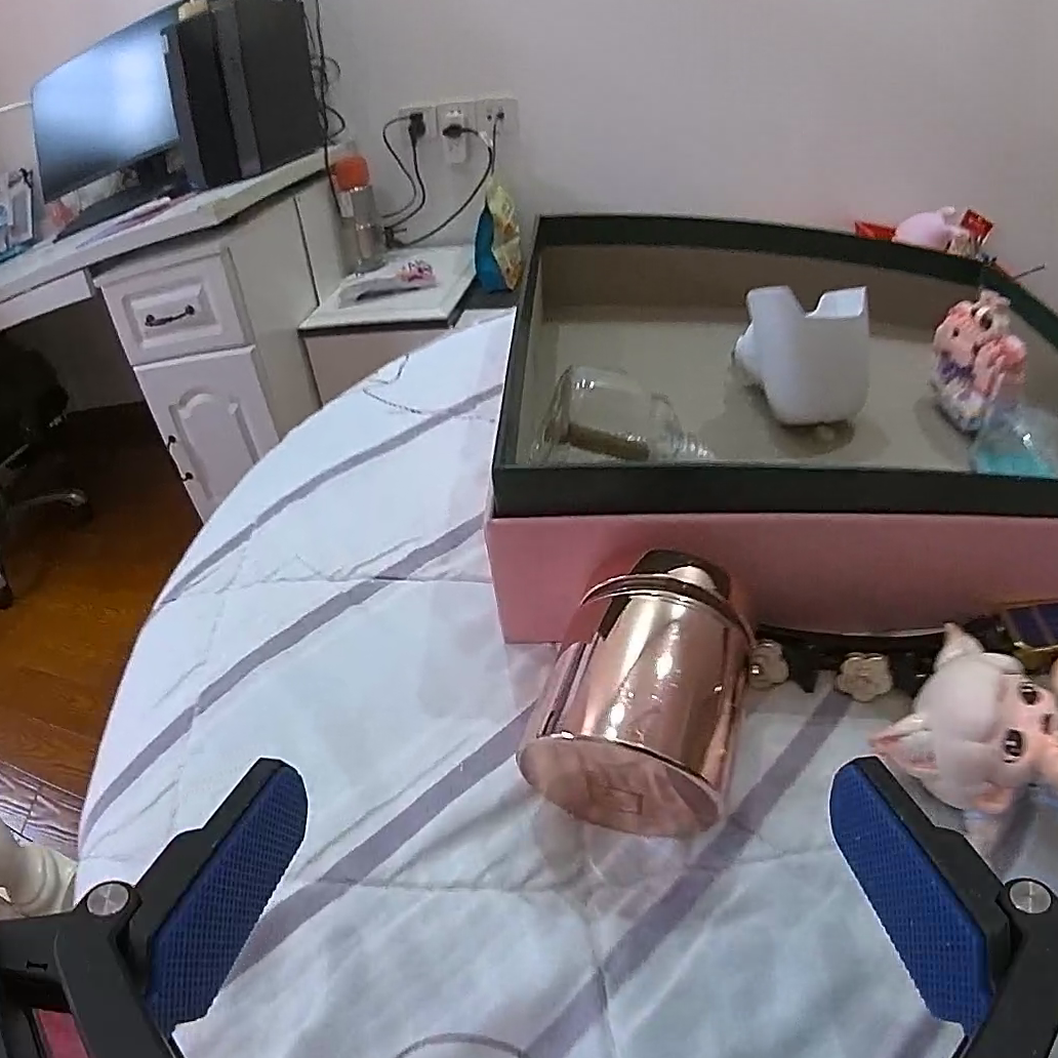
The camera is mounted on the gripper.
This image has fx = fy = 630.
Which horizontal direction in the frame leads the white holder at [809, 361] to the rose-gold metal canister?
Left.
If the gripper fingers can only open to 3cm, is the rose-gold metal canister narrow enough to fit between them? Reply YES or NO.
NO.
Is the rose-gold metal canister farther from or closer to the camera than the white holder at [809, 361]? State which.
Closer.
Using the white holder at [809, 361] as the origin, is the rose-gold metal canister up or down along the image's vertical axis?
Down.
